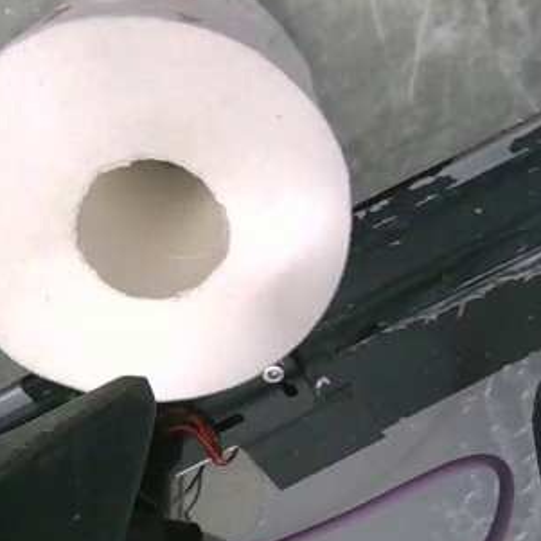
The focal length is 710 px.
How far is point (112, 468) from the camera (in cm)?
12.7
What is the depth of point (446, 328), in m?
0.350
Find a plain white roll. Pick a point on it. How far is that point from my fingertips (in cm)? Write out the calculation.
Where the fingertips would meet: at (374, 395), depth ≈ 14.9 cm
Plain white roll: at (144, 184), depth ≈ 20.0 cm
Ahead = object depth - fingertip depth = 20.0 - 14.9 = 5.1 cm
Right of the fingertips ≈ -6.5 cm
Down from the fingertips ≈ -5.4 cm
Distance = √(ahead² + right² + down²) = √(5.1² + (-6.5)² + (-5.4)²) = 9.9 cm
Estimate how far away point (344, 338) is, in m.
0.345
